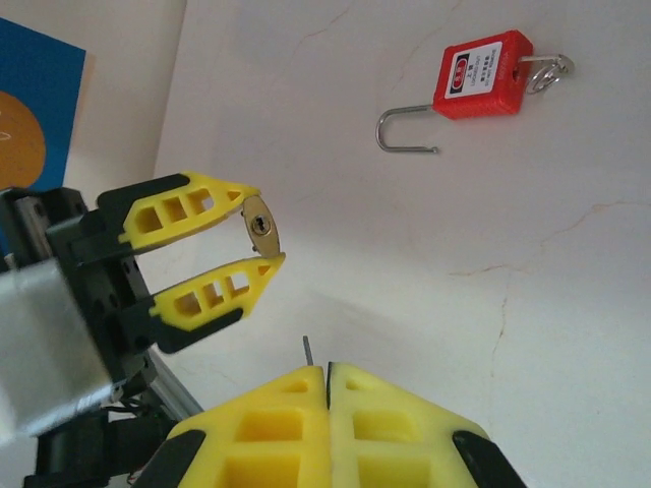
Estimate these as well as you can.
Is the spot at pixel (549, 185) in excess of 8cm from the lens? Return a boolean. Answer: true
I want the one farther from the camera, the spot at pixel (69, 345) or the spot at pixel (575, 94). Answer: the spot at pixel (575, 94)
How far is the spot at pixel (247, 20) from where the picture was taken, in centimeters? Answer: about 49.8cm
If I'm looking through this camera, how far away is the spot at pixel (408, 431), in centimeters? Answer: about 7.0cm
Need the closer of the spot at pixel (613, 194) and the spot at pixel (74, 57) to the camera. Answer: the spot at pixel (613, 194)
